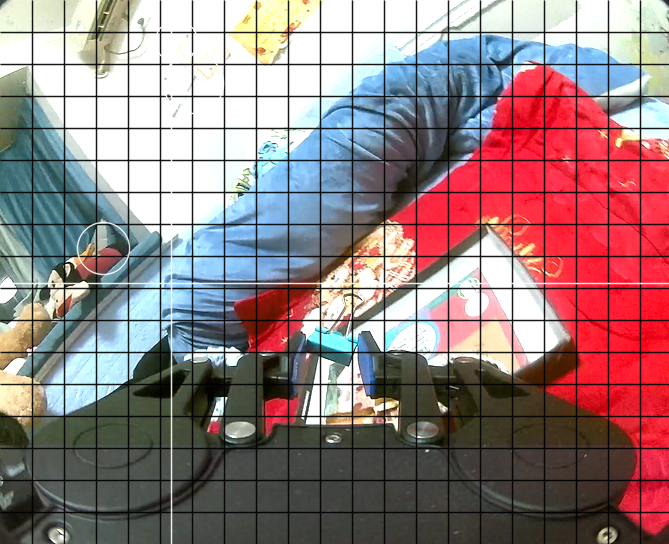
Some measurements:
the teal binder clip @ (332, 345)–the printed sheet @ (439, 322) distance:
0.252 metres
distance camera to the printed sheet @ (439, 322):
0.351 metres
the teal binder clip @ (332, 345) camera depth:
0.136 metres
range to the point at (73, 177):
1.082 metres
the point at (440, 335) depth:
0.336 metres
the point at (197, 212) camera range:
1.398 metres
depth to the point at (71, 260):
1.172 metres
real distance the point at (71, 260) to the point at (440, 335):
1.685 metres
